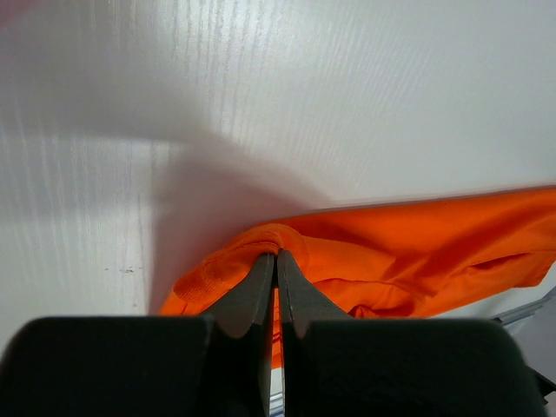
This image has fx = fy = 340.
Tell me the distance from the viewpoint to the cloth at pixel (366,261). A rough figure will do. approx. 26 cm
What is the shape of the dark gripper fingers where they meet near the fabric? Tapering to narrow tips
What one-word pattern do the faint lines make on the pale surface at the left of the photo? Stripes
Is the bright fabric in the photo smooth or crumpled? Crumpled
